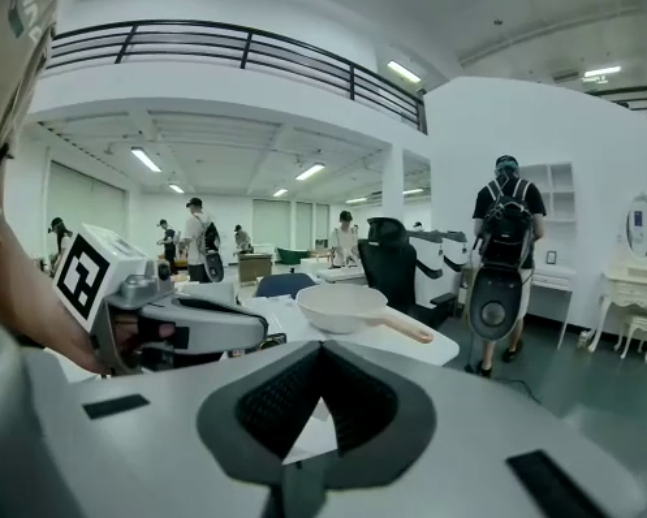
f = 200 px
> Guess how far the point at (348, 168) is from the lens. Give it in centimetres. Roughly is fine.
422cm
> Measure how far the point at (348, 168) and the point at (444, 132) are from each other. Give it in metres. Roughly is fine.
2.21m
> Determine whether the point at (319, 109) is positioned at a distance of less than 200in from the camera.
yes
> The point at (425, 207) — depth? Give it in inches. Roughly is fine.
184in
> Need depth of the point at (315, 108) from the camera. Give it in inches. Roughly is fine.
76in
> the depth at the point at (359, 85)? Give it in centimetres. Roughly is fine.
232cm
